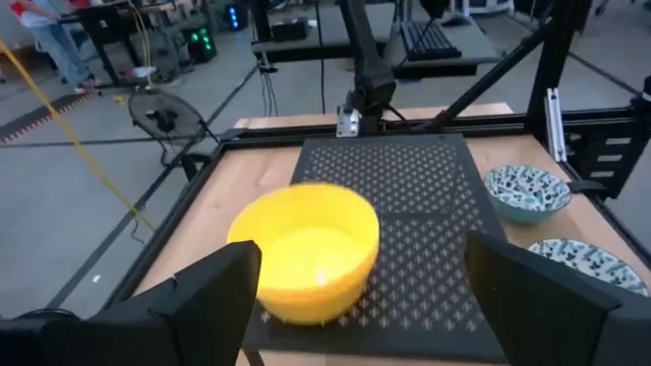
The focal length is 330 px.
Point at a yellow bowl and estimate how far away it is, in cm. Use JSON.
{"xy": [310, 224], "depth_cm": 31.6}
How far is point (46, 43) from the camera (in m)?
3.955
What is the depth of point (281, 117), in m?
0.982
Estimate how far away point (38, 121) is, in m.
3.731
